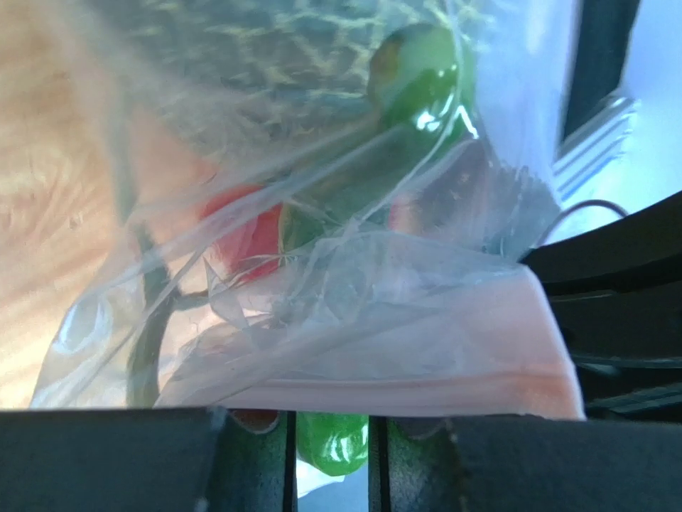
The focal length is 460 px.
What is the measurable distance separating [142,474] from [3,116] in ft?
0.589

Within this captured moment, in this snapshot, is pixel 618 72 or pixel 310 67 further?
pixel 618 72

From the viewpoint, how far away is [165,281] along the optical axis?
210 mm

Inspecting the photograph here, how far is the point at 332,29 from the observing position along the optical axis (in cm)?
22.8

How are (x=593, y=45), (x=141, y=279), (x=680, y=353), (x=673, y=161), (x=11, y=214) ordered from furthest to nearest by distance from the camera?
(x=673, y=161) → (x=593, y=45) → (x=141, y=279) → (x=11, y=214) → (x=680, y=353)

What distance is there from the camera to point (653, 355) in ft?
0.382

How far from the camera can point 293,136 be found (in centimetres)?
23.0

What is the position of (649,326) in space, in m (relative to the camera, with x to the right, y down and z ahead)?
(0.082, 0.019, 0.120)

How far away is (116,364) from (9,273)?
2.32 inches

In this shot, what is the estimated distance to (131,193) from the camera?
202 mm

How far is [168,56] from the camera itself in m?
0.190

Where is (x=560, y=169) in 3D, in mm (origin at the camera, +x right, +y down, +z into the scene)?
(245, -96, 511)

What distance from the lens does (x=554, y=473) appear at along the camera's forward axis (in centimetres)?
3.2

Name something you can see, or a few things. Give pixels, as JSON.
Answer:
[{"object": "red tomato", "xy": [244, 230]}, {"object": "green pepper", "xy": [422, 74]}, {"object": "pinkish zip strip", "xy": [364, 394]}]

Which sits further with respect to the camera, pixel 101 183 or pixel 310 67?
pixel 310 67

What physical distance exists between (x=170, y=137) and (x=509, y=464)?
197mm

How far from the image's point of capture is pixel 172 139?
0.201 m

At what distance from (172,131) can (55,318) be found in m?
0.100
